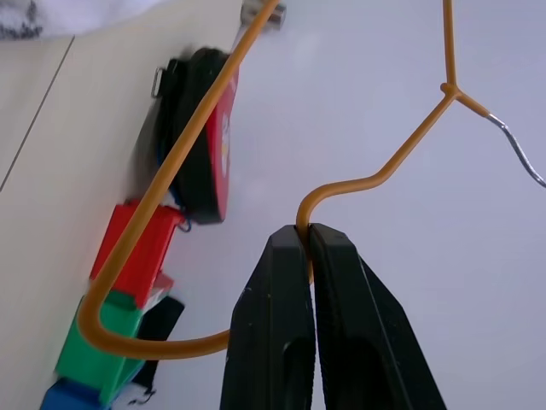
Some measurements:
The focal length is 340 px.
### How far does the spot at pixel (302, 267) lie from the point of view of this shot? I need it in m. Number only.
0.073

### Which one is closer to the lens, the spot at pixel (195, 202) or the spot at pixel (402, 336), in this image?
spot at pixel (402, 336)

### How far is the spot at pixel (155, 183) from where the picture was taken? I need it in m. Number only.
0.095

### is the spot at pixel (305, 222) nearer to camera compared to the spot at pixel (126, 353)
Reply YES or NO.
NO

